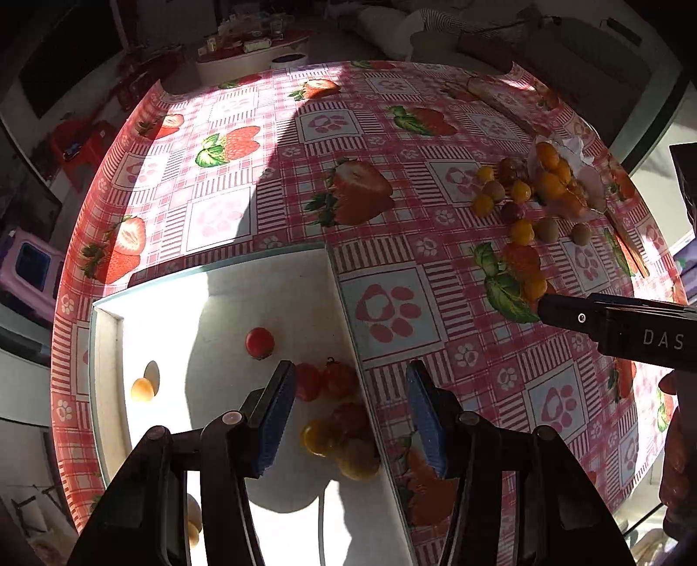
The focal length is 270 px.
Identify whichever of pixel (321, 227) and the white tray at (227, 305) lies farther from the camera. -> Probably pixel (321, 227).
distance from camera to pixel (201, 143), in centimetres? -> Depth: 26.9 cm.
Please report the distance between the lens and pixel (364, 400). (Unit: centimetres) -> I'd say 14.4 cm.
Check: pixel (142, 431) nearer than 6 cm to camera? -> No.
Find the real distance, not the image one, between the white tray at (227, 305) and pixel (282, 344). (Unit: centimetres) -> Somewhere around 5.4 cm.
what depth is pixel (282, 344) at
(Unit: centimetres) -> The camera is 17.8 cm from pixel (282, 344).
